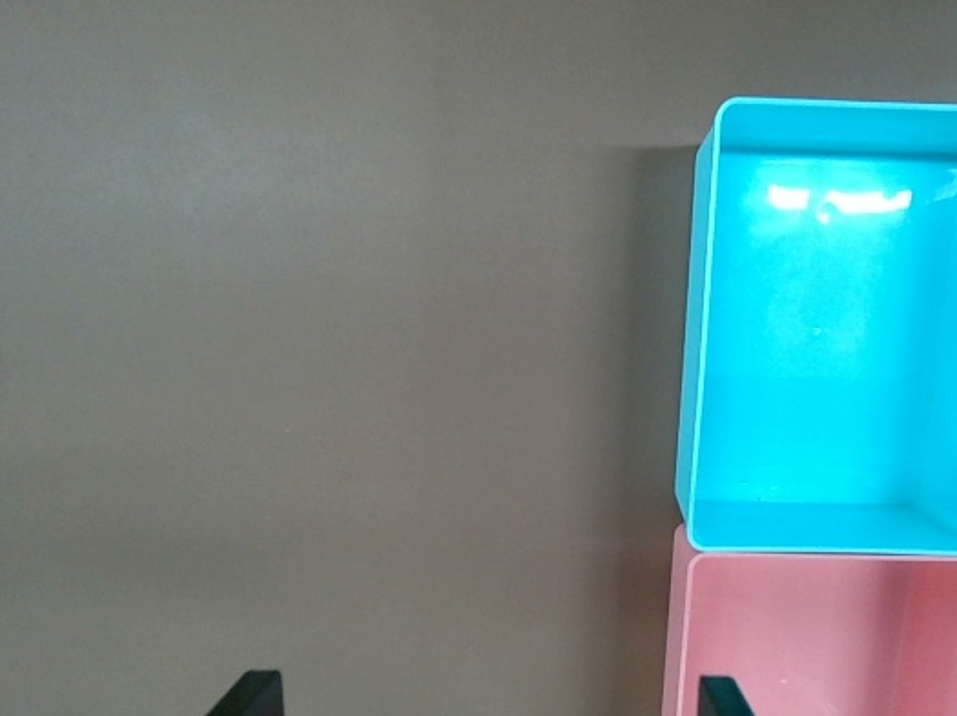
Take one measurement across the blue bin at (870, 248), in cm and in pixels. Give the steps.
True span: about 32.0 cm
Edge pixels: (855, 551), (883, 104)
Span in pixels = sqrt((883 - 855)^2 + (551 - 104)^2) = 448 px
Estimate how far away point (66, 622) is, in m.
0.639
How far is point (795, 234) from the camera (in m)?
0.580
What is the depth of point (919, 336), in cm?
59.6
